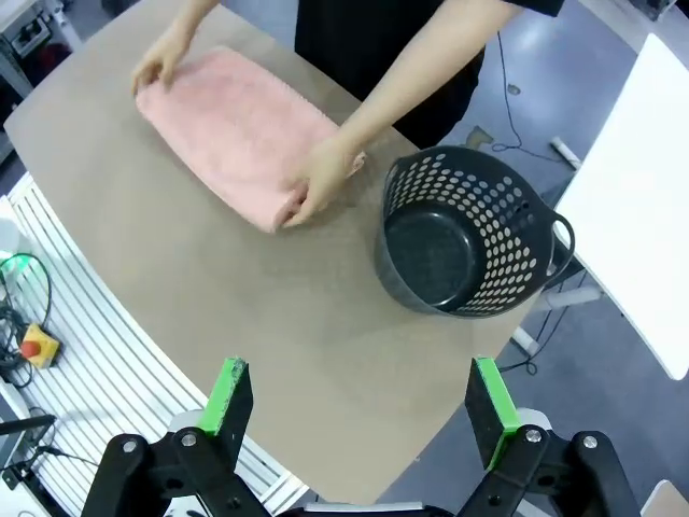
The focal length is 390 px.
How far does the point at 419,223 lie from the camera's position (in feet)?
2.237

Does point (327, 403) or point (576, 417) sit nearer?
point (327, 403)

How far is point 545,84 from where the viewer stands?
197.1 cm

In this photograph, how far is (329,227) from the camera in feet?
2.237

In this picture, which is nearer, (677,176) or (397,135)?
(397,135)

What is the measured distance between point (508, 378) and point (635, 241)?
1024mm

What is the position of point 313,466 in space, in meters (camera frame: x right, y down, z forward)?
(-0.055, 0.340, 0.596)

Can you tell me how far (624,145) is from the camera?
815mm

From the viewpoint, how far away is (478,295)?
24.61 inches

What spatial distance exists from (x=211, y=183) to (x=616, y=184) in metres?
0.913

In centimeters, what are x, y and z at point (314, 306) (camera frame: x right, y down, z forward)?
(-5.3, 6.9, 65.1)

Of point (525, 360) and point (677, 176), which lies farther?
point (525, 360)

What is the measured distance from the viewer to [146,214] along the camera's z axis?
652mm

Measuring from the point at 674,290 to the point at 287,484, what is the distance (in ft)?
3.424

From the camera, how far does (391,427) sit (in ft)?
2.044

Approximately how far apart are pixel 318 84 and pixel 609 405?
201.9 cm

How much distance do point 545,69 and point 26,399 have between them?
287.1cm

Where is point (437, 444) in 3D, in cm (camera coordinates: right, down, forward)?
(39.4, 77.0, 152.6)

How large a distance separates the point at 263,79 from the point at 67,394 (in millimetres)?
810

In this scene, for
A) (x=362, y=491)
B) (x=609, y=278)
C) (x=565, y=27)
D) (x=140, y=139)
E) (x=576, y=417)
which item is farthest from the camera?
(x=565, y=27)

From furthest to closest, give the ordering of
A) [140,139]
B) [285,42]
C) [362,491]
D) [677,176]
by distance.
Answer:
[285,42], [677,176], [140,139], [362,491]

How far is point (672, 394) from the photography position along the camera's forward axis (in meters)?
1.671

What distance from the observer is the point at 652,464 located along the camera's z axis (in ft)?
5.177
